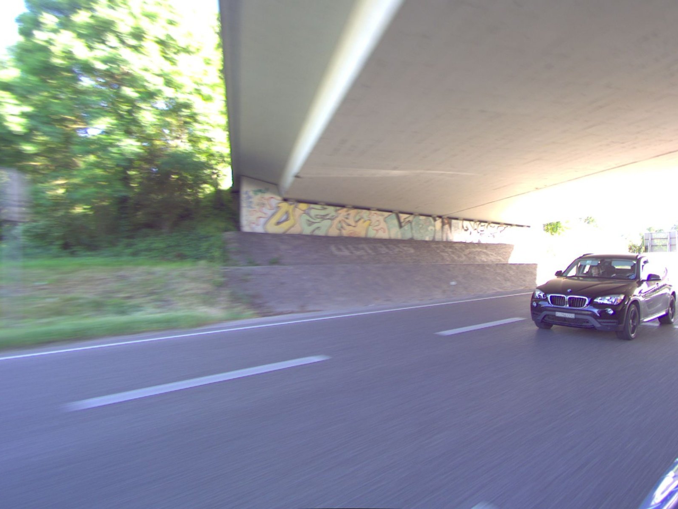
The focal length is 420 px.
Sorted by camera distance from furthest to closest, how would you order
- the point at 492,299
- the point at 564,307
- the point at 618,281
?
the point at 492,299, the point at 618,281, the point at 564,307

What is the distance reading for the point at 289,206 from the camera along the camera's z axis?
953 inches

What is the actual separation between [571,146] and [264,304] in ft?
39.8

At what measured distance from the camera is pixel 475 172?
19016mm

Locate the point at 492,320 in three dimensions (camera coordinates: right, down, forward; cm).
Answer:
(344, 141, 933)

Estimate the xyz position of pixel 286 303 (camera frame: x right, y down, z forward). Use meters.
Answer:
(-1.72, 1.56, 13.89)

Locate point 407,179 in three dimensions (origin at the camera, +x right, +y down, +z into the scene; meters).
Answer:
(3.36, -3.50, 20.26)

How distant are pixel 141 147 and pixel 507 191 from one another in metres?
19.0

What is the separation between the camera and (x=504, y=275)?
934 inches

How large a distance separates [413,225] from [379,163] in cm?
1439

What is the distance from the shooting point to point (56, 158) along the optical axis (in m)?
17.4

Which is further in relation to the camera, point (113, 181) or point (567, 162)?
point (567, 162)

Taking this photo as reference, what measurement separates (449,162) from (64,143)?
15953mm

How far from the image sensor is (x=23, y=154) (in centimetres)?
1744

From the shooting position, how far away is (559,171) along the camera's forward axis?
19.1 m

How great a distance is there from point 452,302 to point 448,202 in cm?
1610

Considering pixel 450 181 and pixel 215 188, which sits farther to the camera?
pixel 215 188

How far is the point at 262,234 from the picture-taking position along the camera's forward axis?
854 inches

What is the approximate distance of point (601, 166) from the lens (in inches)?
717

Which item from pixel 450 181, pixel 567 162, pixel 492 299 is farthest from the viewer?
pixel 450 181

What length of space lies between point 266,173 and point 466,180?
1014 centimetres

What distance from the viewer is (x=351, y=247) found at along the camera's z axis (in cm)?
2416

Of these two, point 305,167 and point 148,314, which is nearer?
point 148,314
